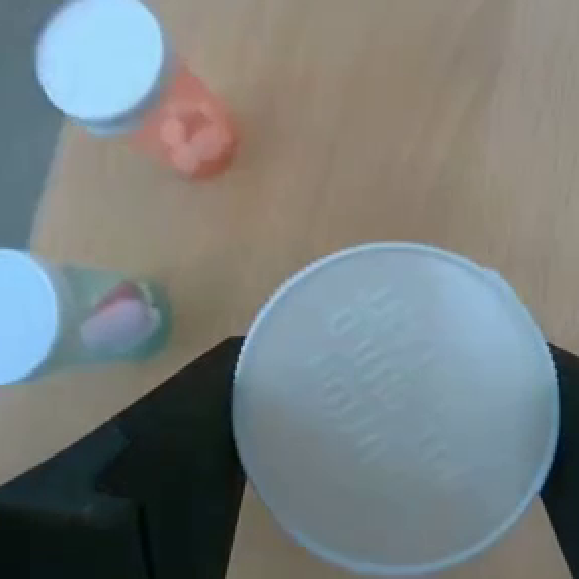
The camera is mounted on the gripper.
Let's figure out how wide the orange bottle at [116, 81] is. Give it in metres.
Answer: 0.022 meters
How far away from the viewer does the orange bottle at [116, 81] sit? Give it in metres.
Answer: 0.122 meters
